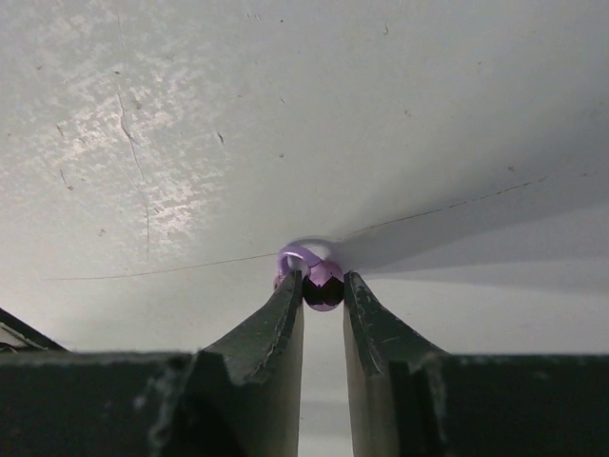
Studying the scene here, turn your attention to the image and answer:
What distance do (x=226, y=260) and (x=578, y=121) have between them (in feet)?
0.434

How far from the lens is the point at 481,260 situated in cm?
13.0

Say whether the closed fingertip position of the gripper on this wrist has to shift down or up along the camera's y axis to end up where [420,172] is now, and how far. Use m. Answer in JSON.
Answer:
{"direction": "up", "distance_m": 0.033}

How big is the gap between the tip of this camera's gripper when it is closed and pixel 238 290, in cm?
5.7

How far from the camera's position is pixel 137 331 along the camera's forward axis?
0.271 m

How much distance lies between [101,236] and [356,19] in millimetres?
153

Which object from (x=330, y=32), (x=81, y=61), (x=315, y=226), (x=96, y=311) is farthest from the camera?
(x=96, y=311)

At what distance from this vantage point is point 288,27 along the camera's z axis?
0.092m

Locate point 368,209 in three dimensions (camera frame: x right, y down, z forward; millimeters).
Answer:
(20, -6, 128)

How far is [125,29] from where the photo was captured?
105 mm

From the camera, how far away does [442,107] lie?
0.312ft

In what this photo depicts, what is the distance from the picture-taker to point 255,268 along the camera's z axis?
17.2 centimetres

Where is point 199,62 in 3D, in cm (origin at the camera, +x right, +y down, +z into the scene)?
(-2.7, -4.2, 10.6)

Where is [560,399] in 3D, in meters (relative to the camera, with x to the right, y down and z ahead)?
(0.020, 0.013, 0.031)

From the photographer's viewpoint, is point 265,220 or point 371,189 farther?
point 265,220

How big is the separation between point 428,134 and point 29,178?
15.8 centimetres

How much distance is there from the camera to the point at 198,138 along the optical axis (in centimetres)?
12.6

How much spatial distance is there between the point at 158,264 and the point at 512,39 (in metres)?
0.167

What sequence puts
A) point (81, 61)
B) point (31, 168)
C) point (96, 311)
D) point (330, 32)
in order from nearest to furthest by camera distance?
1. point (330, 32)
2. point (81, 61)
3. point (31, 168)
4. point (96, 311)

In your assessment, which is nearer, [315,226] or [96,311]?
[315,226]

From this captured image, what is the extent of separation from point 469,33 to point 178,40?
69mm

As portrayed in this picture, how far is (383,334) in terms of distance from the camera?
85mm

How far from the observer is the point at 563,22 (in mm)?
75

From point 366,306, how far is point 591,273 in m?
0.074

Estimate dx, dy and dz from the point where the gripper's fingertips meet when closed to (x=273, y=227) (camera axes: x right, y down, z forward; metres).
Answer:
(-0.018, -0.018, -0.001)

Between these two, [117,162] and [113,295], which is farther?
[113,295]

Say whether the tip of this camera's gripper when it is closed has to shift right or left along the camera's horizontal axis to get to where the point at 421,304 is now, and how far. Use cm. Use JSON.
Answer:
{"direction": "right", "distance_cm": 3.8}
